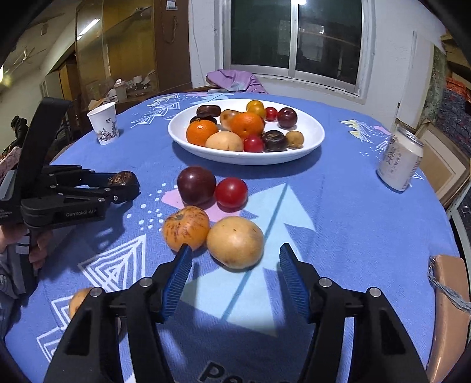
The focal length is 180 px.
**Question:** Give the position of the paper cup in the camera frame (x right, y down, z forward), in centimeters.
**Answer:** (-28.4, -16.4, 28.5)

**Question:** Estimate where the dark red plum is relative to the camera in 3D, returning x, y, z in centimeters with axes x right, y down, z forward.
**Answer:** (-3.7, -1.4, 16.5)

